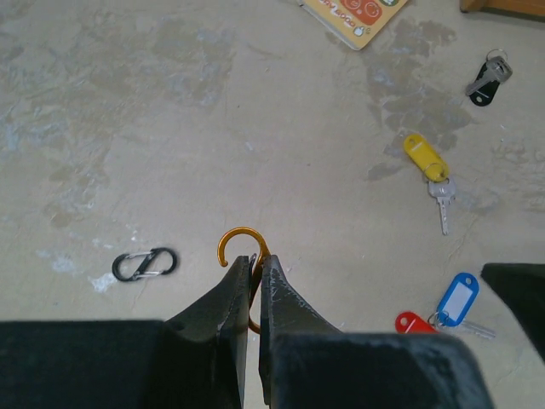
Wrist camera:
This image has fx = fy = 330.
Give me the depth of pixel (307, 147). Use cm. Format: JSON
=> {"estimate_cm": 29.0}
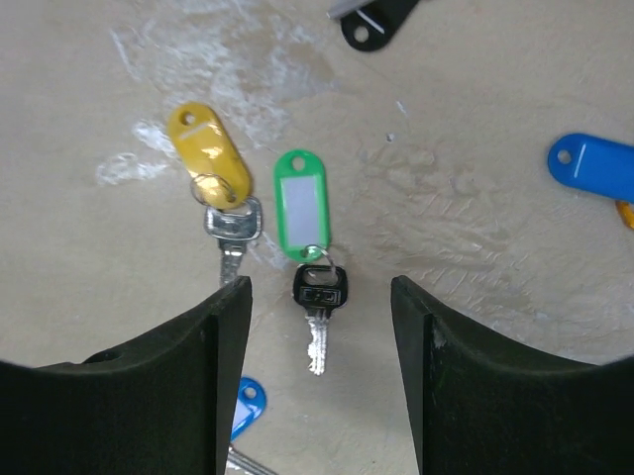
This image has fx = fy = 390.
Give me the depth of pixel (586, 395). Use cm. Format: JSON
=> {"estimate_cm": 4.3}
